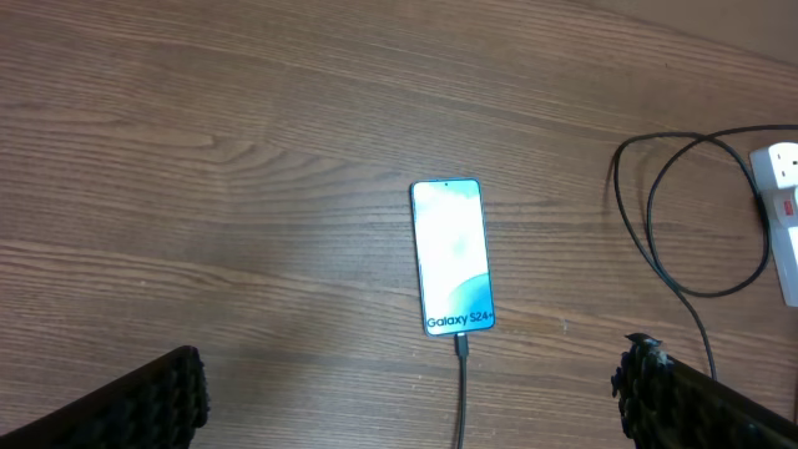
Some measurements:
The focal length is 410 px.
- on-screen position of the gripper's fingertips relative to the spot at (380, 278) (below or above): below
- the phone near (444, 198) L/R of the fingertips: right
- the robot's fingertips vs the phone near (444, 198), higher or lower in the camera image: lower
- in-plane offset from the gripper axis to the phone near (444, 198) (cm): right by 4.6 / down by 8.8
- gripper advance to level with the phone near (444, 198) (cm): 31.9
